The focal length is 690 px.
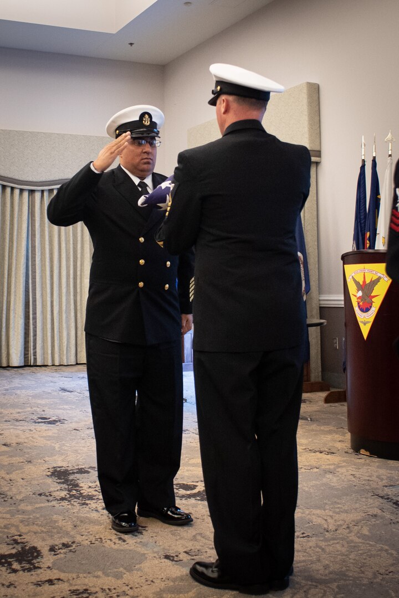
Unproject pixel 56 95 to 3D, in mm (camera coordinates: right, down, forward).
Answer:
(-1733, -2473, 8352)

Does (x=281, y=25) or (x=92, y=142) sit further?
(x=92, y=142)

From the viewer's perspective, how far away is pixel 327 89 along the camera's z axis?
20.1ft

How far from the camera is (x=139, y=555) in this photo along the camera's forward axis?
2.24 m

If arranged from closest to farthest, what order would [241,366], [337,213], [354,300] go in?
[241,366] < [354,300] < [337,213]

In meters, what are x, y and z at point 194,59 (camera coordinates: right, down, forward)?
(-0.06, -2.86, 8.20)

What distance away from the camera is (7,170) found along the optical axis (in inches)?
315

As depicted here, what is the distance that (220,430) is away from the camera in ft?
6.39

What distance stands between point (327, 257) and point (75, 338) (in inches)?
140

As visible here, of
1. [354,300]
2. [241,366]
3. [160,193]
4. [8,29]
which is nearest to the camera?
[241,366]

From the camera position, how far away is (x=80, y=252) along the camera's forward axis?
8.37m

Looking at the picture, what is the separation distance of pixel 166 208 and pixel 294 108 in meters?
4.27

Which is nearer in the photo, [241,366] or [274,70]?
[241,366]

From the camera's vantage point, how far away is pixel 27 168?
26.5 feet

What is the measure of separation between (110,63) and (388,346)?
640cm

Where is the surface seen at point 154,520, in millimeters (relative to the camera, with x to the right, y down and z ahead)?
(-171, 841, 2605)

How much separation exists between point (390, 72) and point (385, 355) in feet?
9.39

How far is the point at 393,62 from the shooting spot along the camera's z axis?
5383 millimetres

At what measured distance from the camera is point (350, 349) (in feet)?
12.2

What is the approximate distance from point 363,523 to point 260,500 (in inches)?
31.1

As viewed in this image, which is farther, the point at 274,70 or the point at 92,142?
the point at 92,142

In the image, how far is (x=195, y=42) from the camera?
8031 millimetres

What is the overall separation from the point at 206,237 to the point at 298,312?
0.35 m
